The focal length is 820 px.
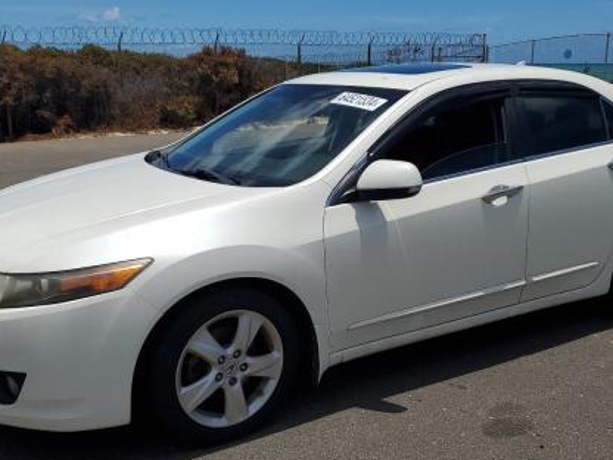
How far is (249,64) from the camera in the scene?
22404 mm

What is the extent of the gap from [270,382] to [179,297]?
2.12ft

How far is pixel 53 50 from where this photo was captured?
20.8m

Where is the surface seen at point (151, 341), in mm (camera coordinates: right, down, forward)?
(-626, 448, 3284)

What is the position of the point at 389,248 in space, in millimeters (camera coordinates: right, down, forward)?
(389, 86, 3814)

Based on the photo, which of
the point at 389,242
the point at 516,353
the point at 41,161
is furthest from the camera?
the point at 41,161

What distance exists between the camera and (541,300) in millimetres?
4497

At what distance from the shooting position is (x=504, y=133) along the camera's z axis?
4.39 meters

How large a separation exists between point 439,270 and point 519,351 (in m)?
0.95

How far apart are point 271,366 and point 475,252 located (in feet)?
4.04

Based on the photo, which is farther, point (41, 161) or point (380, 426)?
point (41, 161)

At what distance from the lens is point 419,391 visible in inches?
161

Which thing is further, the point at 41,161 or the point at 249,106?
the point at 41,161

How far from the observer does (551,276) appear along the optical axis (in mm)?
4472

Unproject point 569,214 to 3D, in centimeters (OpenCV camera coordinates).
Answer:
(144, -8, 446)

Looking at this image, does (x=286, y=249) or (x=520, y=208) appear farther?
(x=520, y=208)

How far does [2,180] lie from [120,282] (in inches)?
355

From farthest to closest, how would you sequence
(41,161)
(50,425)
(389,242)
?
(41,161), (389,242), (50,425)

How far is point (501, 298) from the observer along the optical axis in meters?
4.31

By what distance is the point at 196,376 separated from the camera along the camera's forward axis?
3452mm

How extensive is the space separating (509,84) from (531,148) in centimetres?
37

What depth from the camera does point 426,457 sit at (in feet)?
11.2

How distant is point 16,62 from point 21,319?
16.6 meters
